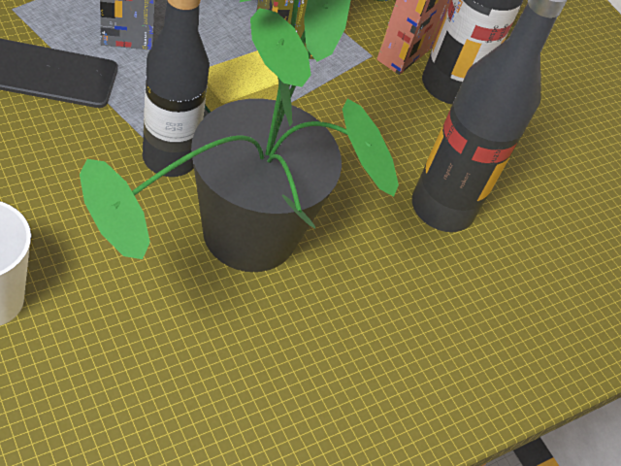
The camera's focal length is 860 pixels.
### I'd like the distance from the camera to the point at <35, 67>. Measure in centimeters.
About 96 centimeters.

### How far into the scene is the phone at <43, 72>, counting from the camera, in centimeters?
About 96 centimeters.

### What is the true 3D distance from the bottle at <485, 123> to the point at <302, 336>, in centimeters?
About 27 centimeters.

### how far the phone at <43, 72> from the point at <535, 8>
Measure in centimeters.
About 54 centimeters.

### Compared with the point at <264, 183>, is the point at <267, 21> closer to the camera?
Yes.

